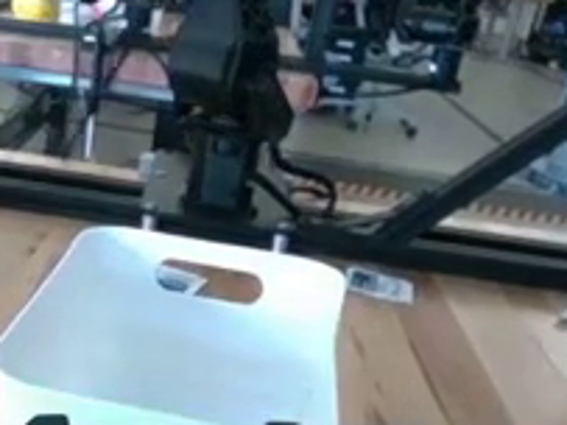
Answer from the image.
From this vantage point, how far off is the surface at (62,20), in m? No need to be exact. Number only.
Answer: 1.83
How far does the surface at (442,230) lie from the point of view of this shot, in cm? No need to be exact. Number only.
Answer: 82
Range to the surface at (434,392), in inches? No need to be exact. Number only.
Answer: 22
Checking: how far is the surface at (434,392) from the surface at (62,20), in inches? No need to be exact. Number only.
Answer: 58
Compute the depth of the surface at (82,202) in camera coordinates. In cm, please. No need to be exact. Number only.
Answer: 75
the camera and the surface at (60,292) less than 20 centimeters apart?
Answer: Nope
